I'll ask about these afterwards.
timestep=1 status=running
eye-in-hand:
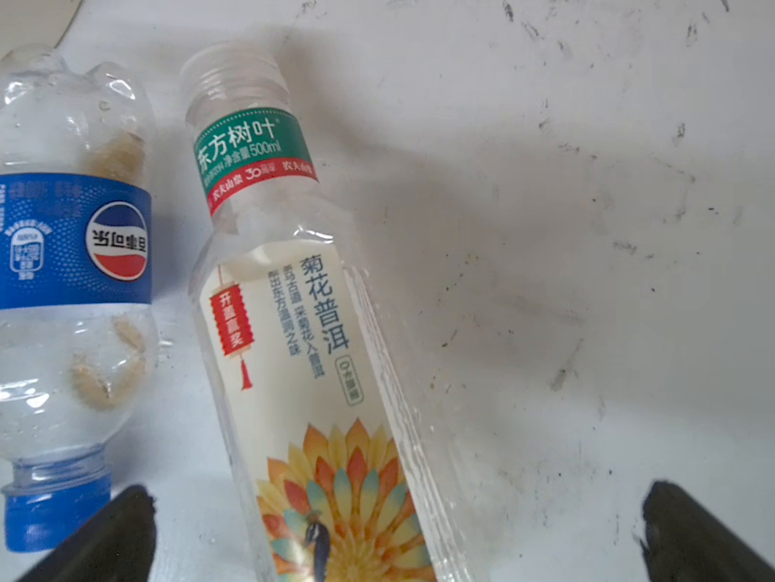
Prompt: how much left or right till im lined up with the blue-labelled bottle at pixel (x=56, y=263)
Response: Should be 109 mm left.

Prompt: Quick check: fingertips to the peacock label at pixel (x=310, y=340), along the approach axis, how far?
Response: Roughly 50 mm.

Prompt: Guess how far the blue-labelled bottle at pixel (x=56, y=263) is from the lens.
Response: The camera is 156 mm from the blue-labelled bottle at pixel (x=56, y=263).

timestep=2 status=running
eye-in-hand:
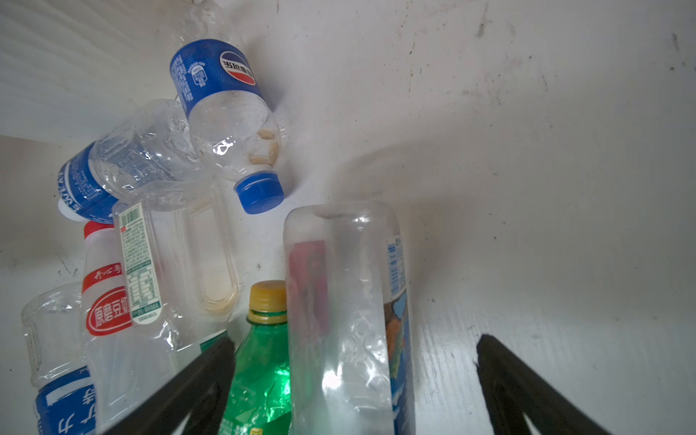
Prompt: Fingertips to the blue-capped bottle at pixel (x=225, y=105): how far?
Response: About 164 mm straight-line.

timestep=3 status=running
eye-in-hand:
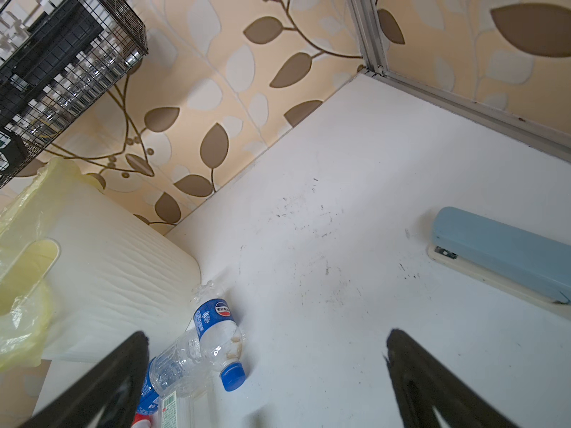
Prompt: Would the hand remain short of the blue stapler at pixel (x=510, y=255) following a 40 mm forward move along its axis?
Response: yes

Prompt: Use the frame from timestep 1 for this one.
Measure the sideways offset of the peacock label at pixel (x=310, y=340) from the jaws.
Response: For the peacock label at pixel (x=310, y=340): 24 mm left.

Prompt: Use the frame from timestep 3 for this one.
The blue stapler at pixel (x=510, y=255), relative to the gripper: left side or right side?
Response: Right, that's it.

